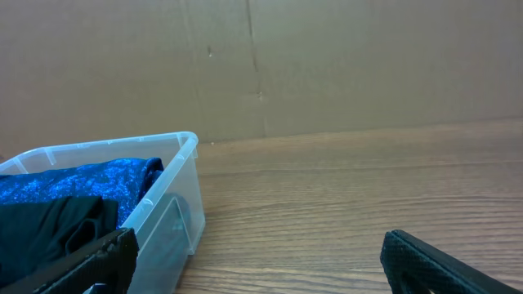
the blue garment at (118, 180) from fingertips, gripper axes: Left 158mm, then down 86mm, then forward 180mm
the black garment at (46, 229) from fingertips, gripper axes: Left 183mm, then down 87mm, then forward 102mm
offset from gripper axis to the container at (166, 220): Left 96mm, then down 111mm
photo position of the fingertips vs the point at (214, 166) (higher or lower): Lower
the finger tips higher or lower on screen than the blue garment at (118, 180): Lower
